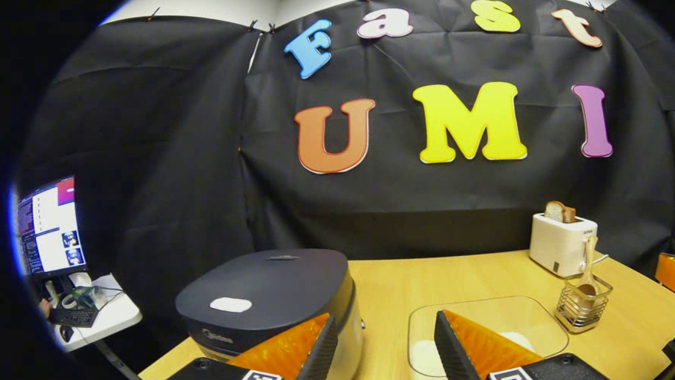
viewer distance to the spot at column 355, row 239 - 33.0 inches
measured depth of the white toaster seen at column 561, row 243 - 15.1 inches
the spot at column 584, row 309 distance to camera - 6.9 inches
